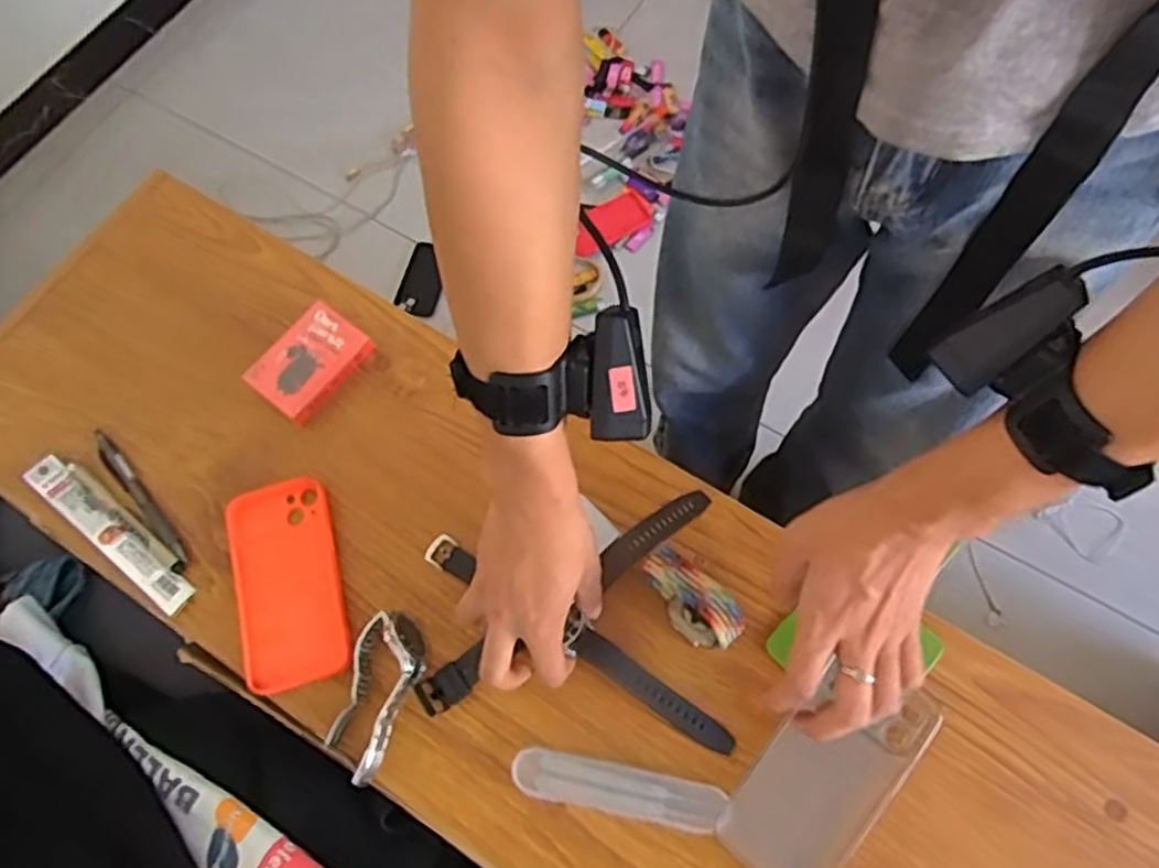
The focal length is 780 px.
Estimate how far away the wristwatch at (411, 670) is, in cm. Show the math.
Edges: (420, 629), (351, 781)
Physical span ~ 11.3 cm
Span in pixels = sqrt((420 - 351)**2 + (781 - 629)**2) = 167 px
Distance from the camera = focal length * physical span / span in pixels = 780 * 11.3 / 167 = 52.8 cm
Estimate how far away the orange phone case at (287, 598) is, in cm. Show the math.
Edges: (270, 485), (302, 686)
Physical span ~ 15.4 cm
Span in pixels = sqrt((302 - 270)**2 + (686 - 485)**2) = 204 px
Distance from the camera = focal length * physical span / span in pixels = 780 * 15.4 / 204 = 58.9 cm
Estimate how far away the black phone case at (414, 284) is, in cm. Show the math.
Edges: (431, 243), (405, 311)
Physical span ~ 13.5 cm
Span in pixels = sqrt((431 - 405)**2 + (311 - 243)**2) = 73 px
Distance from the camera = focal length * physical span / span in pixels = 780 * 13.5 / 73 = 144.2 cm
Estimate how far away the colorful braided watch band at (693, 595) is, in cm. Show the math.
Edges: (647, 558), (735, 640)
Physical span ~ 8.3 cm
Span in pixels = sqrt((735 - 647)**2 + (640 - 558)**2) = 120 px
Distance from the camera = focal length * physical span / span in pixels = 780 * 8.3 / 120 = 54.0 cm
